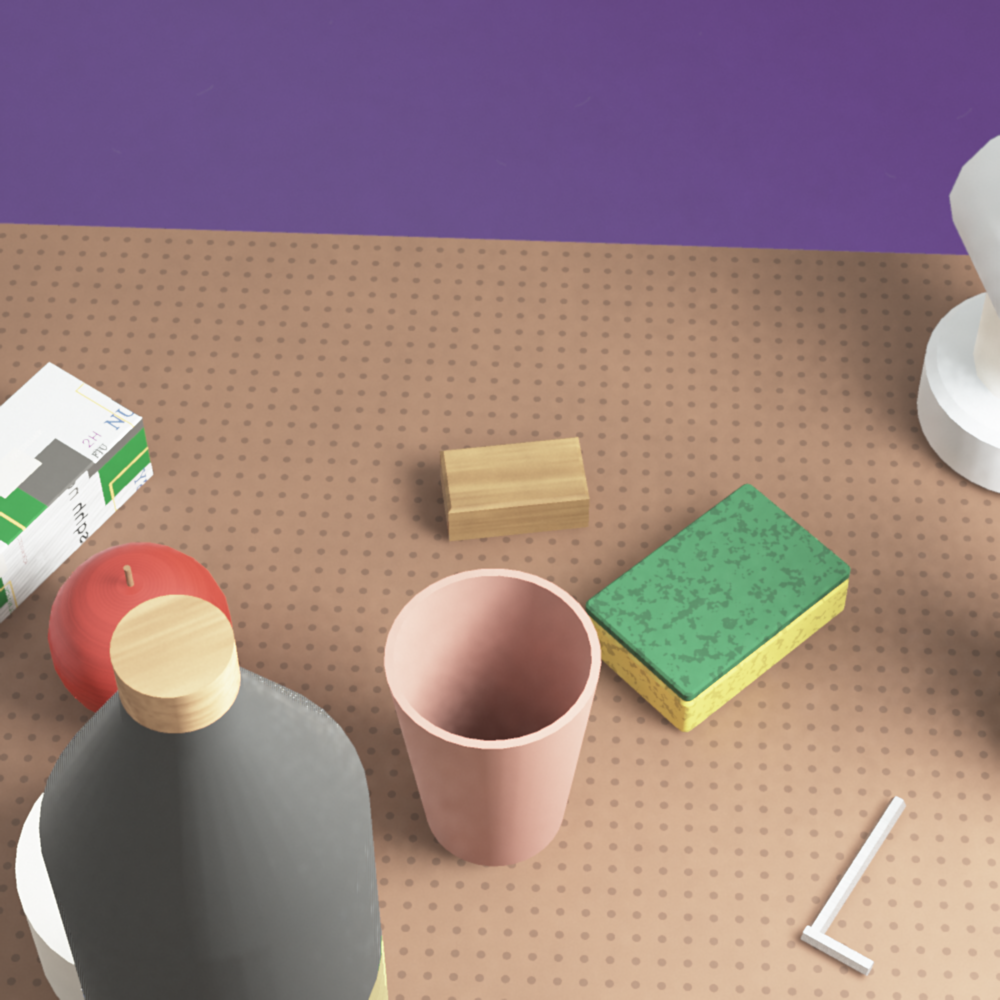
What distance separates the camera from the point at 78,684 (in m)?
0.934

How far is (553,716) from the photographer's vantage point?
92.6 cm

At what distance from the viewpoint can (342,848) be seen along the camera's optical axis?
0.663 metres

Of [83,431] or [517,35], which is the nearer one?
[83,431]

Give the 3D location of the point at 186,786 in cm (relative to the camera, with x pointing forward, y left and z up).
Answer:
(62.9, 7.8, -7.1)

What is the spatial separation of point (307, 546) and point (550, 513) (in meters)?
0.098

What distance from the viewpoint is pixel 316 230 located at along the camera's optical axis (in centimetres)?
237.3

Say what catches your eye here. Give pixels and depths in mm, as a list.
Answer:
- sponge (717,606): 966 mm
- hex key (845,889): 917 mm

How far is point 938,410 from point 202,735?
48.3 centimetres

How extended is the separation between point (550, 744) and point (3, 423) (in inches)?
11.29

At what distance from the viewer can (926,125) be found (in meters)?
2.452

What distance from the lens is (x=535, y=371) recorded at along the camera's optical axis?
1.074 meters

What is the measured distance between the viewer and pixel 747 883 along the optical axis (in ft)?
3.034

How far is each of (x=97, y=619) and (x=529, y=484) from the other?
0.611ft

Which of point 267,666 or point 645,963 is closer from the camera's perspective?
point 645,963

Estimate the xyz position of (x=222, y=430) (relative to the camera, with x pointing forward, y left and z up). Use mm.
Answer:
(1055, 115, 29)

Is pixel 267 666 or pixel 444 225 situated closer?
pixel 267 666

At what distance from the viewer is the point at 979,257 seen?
3.190 feet
